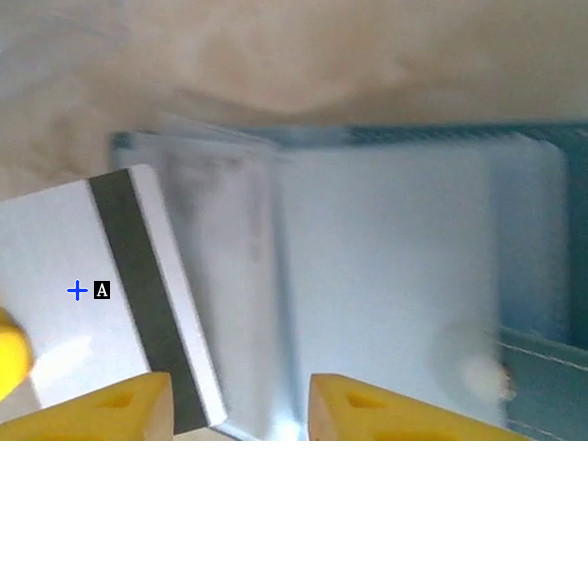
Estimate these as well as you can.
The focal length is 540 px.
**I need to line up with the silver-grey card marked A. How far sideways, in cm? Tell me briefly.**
Maybe 4.8 cm left.

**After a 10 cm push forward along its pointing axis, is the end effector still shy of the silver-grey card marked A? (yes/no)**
no

